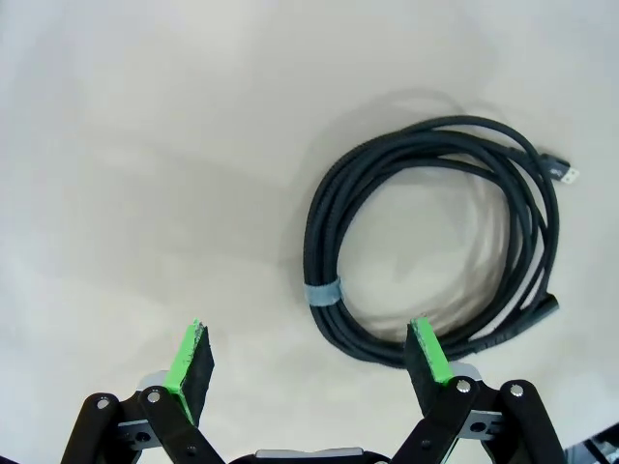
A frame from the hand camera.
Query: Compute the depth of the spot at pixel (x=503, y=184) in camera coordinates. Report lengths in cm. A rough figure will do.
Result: 16
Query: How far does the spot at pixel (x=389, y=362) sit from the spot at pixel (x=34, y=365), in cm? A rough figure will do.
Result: 24
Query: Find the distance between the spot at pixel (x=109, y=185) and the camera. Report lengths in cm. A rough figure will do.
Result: 15
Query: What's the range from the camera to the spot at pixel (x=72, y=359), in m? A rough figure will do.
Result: 0.18
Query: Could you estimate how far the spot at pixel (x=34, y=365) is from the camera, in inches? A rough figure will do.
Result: 7
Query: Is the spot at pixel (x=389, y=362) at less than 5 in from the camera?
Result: no
